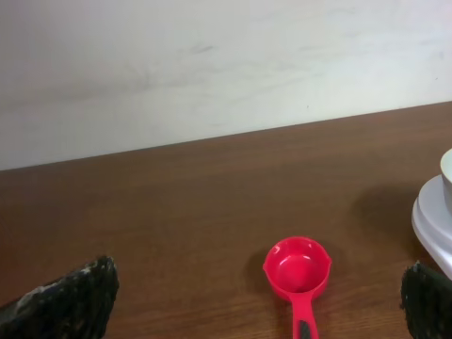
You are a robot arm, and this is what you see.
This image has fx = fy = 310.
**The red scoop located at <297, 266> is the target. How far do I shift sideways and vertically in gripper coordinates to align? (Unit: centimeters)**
The in-plane displacement from the gripper axis to the red scoop located at <297, 266> amounts to 3.2 cm right and 14.7 cm down.

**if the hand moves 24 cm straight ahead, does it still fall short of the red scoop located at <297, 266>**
no

